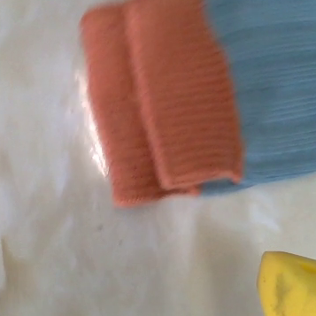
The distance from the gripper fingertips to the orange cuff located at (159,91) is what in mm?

66 mm

